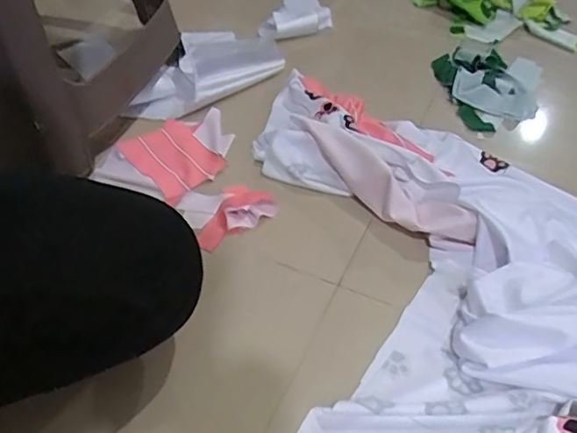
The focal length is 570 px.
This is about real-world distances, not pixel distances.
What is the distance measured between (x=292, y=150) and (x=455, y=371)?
0.331 meters

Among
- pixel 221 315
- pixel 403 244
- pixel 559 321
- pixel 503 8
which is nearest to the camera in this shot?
pixel 559 321

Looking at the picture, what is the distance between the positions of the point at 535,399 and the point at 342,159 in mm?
325

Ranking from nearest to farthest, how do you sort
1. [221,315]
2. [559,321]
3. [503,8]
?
[559,321], [221,315], [503,8]

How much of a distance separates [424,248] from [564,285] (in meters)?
0.144

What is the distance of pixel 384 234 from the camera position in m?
0.658

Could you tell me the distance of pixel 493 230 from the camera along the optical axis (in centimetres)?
60.2

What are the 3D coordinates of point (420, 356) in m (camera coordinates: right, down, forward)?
(0.126, 0.134, 0.549)

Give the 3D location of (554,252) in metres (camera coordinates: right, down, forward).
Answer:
(0.286, 0.039, 0.616)

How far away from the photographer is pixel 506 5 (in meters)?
0.912

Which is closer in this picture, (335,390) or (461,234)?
(335,390)

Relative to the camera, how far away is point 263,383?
52.5 cm

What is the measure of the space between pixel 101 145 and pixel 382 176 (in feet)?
1.173

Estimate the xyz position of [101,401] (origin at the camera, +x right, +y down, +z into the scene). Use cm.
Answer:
(-16.8, 16.6, 51.5)

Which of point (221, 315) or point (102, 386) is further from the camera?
point (221, 315)

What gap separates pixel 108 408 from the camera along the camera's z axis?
0.509 metres

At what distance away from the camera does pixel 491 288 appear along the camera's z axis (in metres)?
0.586

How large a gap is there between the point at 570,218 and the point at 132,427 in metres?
0.511

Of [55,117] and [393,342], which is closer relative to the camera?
[393,342]

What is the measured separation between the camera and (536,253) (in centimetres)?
57.7

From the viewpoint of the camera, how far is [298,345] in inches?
21.78

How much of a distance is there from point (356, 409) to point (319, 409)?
0.107 feet

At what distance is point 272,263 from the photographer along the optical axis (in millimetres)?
624
